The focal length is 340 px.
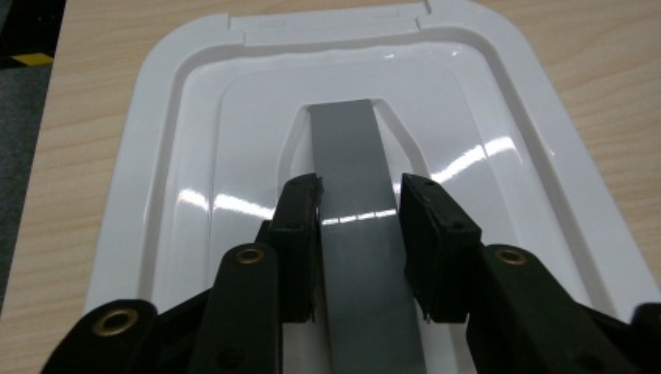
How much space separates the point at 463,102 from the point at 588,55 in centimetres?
7.0

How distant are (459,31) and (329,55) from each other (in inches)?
2.40

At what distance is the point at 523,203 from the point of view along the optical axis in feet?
0.420

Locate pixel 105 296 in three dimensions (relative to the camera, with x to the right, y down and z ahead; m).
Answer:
(-0.077, 0.037, 0.114)

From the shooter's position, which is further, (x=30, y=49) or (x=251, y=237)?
(x=30, y=49)

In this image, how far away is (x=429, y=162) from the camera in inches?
5.32

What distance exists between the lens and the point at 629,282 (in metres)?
0.115

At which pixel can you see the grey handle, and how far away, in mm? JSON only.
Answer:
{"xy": [354, 178], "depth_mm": 102}

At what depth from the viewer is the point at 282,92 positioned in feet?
0.490

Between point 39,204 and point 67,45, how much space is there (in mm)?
87

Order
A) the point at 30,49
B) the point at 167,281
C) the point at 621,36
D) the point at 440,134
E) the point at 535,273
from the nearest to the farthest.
the point at 535,273, the point at 167,281, the point at 440,134, the point at 621,36, the point at 30,49

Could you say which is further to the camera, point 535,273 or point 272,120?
point 272,120

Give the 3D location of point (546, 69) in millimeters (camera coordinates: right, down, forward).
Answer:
(100, -55, 156)

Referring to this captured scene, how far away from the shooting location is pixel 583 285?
0.115 metres

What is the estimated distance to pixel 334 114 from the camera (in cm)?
12.2

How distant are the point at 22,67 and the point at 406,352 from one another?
54.69 inches

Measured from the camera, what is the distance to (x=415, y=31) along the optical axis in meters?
0.156

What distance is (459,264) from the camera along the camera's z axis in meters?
0.072
